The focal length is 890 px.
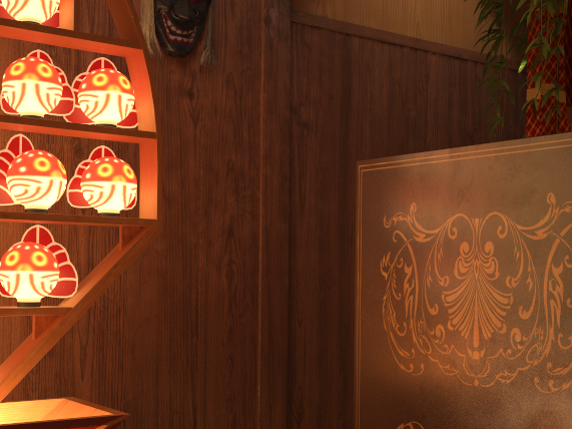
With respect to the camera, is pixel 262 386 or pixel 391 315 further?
pixel 262 386

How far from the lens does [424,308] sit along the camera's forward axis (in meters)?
2.12

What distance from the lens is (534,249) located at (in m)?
1.89

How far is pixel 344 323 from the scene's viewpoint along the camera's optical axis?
3381mm

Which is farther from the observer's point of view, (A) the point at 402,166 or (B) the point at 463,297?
(A) the point at 402,166

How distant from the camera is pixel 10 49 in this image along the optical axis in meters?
2.69

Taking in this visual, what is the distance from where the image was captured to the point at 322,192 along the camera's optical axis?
11.0 ft

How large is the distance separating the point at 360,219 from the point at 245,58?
1.09 meters

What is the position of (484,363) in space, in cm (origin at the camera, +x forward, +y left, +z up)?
(197, -45, -33)

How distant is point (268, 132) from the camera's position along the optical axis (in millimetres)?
3207

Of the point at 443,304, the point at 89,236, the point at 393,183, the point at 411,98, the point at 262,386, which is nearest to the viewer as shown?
the point at 443,304

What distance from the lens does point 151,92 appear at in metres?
2.26

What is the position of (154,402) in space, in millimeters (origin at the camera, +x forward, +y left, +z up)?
(2901, 434, -622)

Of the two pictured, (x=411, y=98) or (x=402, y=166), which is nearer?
(x=402, y=166)

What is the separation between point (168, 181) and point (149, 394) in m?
0.71

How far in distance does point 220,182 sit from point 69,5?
3.42 feet

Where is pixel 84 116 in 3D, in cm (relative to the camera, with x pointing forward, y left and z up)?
(229, 52, 25)

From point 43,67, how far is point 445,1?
2.15 m

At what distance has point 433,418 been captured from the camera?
2.08 meters

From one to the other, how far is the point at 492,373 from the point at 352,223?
4.99 feet

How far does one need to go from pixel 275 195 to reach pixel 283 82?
42cm

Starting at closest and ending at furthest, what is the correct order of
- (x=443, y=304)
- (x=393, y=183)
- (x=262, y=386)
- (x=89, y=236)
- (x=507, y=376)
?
(x=507, y=376)
(x=443, y=304)
(x=393, y=183)
(x=89, y=236)
(x=262, y=386)

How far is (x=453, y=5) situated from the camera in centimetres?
380
